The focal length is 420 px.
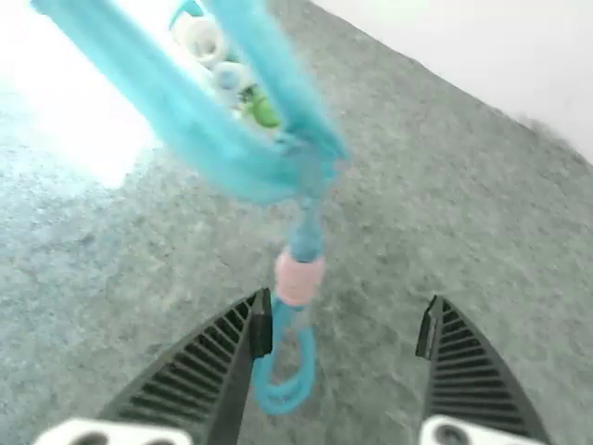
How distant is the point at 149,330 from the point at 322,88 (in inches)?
10.71

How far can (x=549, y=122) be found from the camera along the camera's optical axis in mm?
411

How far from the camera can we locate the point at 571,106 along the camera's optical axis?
40.0 centimetres

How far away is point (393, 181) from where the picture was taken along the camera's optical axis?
0.343 m

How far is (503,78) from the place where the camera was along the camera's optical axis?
1.398 feet

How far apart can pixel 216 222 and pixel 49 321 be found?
0.121m

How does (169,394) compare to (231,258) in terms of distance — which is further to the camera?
(231,258)

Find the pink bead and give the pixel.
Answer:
[298, 279]

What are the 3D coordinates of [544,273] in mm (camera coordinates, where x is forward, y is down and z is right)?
(300, 36, 171)

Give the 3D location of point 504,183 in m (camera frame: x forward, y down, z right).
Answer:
(0.348, -0.033, 0.166)

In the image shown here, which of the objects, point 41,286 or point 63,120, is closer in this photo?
point 41,286

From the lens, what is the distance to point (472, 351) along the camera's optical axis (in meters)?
0.099

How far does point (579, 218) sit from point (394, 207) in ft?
0.484

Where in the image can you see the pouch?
[214, 139]

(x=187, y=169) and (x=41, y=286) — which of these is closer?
(x=41, y=286)

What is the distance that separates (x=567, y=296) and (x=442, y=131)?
171 millimetres

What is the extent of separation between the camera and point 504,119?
1.303 ft

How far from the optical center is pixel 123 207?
12.30 inches

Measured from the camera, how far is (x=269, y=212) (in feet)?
1.038
